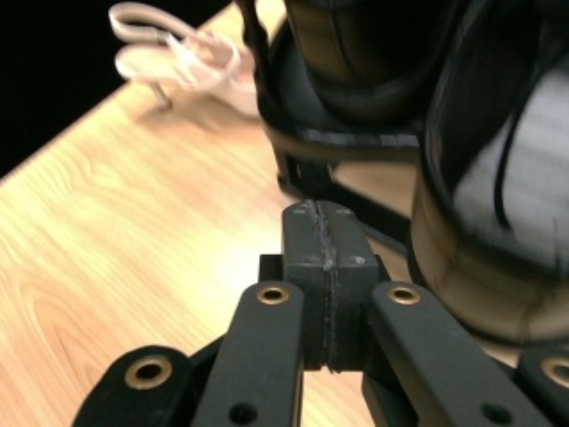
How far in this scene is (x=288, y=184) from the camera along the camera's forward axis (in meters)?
0.344

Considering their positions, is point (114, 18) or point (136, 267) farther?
point (114, 18)

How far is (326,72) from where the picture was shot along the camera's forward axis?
0.193m

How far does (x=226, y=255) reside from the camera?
0.328 metres

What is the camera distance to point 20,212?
0.401 metres

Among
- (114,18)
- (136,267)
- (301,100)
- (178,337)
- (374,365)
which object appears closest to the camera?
(374,365)

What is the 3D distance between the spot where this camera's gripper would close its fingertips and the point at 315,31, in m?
0.104

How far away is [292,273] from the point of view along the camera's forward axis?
81 millimetres

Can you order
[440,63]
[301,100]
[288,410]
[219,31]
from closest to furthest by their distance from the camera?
[288,410]
[440,63]
[301,100]
[219,31]

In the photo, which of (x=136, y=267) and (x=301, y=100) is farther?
(x=136, y=267)

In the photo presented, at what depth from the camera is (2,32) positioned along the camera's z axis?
0.573 meters

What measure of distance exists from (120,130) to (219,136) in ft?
0.415

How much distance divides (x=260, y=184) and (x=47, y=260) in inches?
8.36

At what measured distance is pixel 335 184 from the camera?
0.334 metres

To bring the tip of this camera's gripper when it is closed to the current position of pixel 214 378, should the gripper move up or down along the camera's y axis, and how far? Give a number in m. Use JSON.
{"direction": "down", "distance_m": 0.016}

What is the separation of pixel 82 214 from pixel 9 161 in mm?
211

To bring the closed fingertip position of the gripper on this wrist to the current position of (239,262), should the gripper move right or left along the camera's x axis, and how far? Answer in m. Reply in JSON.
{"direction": "left", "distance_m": 0.046}

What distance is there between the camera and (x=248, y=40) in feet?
0.774

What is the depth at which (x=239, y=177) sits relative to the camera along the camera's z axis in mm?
374

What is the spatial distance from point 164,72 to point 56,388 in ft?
0.988

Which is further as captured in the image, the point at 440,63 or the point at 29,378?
the point at 29,378

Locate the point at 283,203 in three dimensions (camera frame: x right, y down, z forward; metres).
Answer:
(-0.001, -0.009, 0.347)

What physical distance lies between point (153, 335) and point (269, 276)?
0.245 m

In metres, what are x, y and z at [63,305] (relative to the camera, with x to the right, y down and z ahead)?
(-0.190, 0.079, 0.330)

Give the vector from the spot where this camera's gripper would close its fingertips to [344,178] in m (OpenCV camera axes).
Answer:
(0.045, -0.038, 0.237)

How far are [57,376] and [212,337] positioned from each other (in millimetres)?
125

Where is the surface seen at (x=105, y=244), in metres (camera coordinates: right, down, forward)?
(-0.166, 0.029, 0.357)
